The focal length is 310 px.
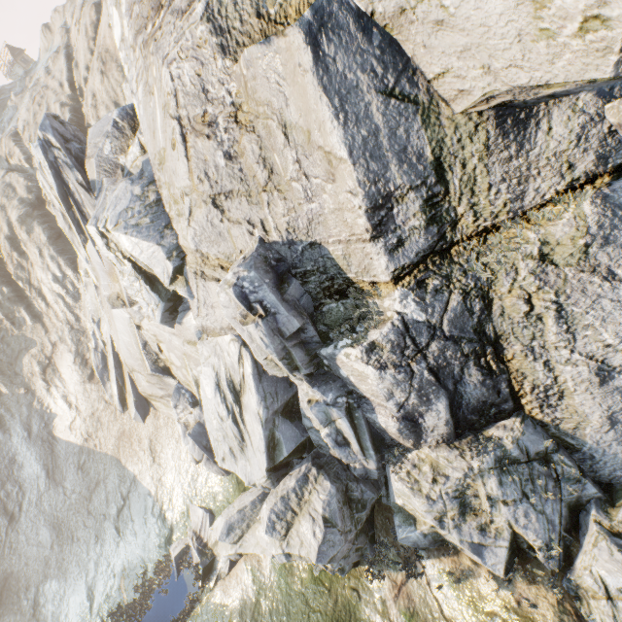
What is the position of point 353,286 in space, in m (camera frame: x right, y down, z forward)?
(1.12, -0.66, 8.23)

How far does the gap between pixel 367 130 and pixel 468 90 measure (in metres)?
1.77

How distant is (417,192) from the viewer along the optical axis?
642 cm

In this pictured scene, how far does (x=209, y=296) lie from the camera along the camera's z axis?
11.4 metres

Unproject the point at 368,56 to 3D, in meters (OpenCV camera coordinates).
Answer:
(1.05, -4.60, 5.63)

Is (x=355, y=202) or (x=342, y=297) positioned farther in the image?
(x=342, y=297)

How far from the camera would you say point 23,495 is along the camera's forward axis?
76.0ft

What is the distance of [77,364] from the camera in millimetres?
23922

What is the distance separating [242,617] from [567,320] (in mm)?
14965

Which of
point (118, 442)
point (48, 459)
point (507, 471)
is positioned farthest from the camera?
point (48, 459)

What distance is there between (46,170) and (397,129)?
1837 cm

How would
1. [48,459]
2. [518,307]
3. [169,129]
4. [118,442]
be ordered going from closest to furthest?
1. [518,307]
2. [169,129]
3. [118,442]
4. [48,459]

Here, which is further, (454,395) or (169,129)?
(169,129)

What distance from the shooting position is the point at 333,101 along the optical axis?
19.5 ft

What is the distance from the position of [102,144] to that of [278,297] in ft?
38.7

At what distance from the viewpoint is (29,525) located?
22109mm

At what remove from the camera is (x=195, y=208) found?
9875mm

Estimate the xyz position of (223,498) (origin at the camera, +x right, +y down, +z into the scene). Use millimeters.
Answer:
(-4346, 9244, 15367)

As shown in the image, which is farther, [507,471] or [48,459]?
[48,459]

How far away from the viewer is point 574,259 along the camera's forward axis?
6.03m

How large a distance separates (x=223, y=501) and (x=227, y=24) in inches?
711

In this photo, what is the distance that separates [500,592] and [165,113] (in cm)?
1586

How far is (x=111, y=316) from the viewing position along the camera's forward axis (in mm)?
18156
